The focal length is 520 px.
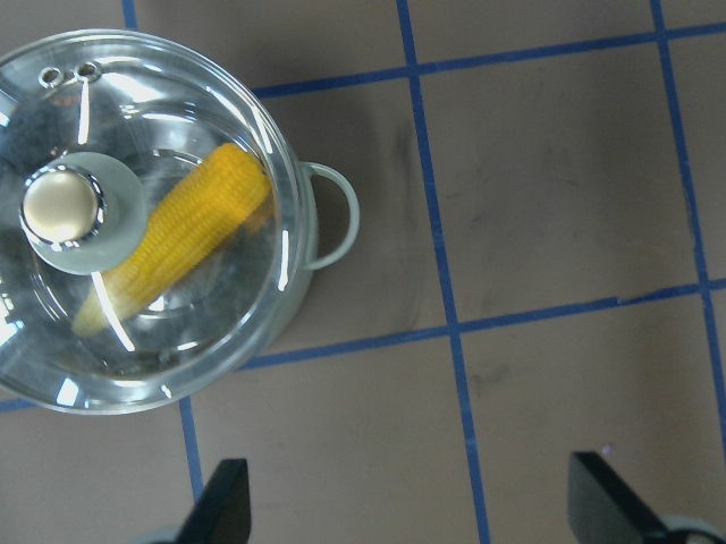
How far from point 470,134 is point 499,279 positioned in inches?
5.25

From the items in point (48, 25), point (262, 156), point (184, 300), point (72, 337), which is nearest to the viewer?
point (262, 156)

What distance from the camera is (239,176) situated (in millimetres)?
370

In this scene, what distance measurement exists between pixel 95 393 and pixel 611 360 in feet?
1.37

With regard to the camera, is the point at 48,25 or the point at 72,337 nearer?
the point at 72,337

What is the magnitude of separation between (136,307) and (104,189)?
0.13 m

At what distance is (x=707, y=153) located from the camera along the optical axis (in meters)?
0.48

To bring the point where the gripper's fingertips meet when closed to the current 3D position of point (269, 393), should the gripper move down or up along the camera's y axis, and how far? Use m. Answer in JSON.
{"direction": "down", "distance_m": 0.050}

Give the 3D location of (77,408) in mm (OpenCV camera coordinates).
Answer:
(-181, 87, 324)

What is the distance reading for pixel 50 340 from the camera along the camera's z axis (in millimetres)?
359

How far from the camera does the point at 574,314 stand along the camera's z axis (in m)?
0.47

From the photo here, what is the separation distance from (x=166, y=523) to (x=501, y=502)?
11.65 inches

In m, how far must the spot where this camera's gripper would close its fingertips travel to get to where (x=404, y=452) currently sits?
0.32

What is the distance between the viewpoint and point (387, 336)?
46.6 cm

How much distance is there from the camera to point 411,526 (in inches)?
18.29

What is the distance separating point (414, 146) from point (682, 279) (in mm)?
274

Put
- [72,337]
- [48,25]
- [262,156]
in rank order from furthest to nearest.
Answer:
[48,25] > [72,337] > [262,156]

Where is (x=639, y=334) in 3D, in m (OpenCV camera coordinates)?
(0.245, 0.061, 0.477)

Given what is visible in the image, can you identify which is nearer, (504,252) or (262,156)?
(262,156)

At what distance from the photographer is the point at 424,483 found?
0.47 metres

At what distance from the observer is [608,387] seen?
18.70 inches

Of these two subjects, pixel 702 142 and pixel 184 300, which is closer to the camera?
pixel 184 300

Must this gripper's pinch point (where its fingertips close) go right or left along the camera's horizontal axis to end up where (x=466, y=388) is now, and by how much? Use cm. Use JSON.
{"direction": "right", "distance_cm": 7.6}

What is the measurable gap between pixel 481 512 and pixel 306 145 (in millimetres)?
363

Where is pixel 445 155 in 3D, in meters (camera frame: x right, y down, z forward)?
(0.068, -0.101, 0.471)

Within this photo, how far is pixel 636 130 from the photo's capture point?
47.9 centimetres

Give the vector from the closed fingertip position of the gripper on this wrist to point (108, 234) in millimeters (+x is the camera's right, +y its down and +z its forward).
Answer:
(-153, -79, 125)
